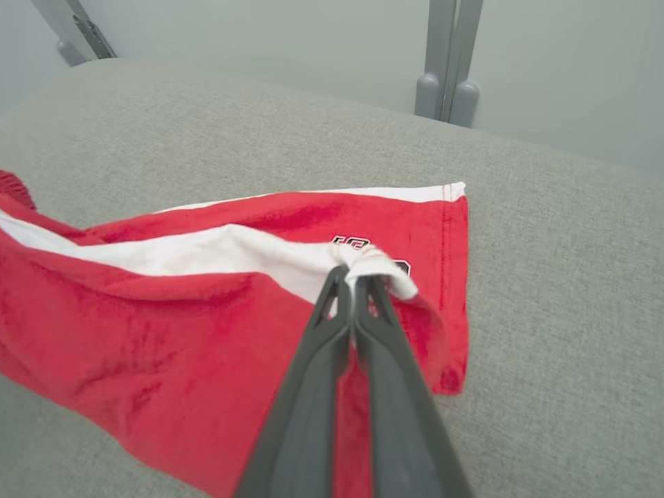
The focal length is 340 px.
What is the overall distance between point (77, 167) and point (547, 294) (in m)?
0.443

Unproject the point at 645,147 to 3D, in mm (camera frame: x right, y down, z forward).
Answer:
(471, -152, 489)

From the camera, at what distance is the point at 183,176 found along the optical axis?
0.321m

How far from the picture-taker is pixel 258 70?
2.520ft

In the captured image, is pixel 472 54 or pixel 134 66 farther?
pixel 472 54

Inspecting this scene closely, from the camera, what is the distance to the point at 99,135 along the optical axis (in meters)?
0.379

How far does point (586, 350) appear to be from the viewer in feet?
0.669

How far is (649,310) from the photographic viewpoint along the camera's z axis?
8.38 inches

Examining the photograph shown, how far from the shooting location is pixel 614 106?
0.470 metres

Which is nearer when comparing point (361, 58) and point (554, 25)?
point (554, 25)

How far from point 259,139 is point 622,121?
0.521 m

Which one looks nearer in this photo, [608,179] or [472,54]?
[608,179]

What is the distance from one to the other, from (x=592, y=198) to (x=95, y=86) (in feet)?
1.914

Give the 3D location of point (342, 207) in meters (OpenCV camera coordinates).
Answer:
(0.008, -0.033, 0.268)

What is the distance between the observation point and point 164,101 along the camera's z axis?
1.323 ft

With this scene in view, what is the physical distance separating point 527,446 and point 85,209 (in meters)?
0.389

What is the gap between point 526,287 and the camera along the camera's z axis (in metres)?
0.229

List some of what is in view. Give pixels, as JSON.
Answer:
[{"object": "garment", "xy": [139, 332]}]
